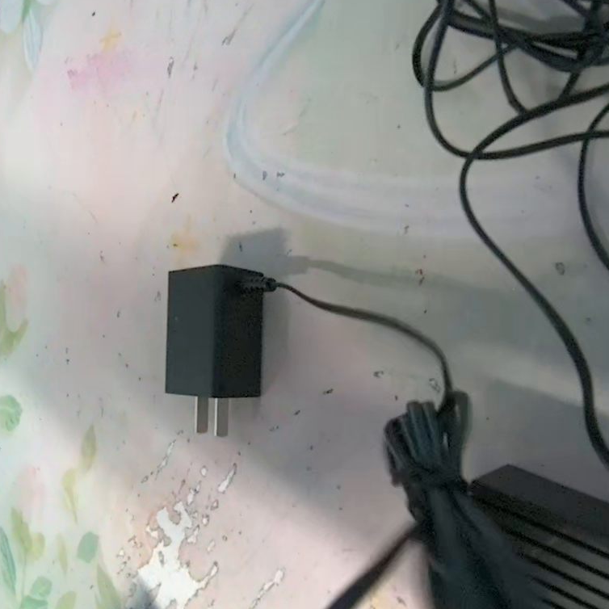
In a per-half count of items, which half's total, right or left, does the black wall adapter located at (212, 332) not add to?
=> right
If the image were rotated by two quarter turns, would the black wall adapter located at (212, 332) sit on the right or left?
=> right
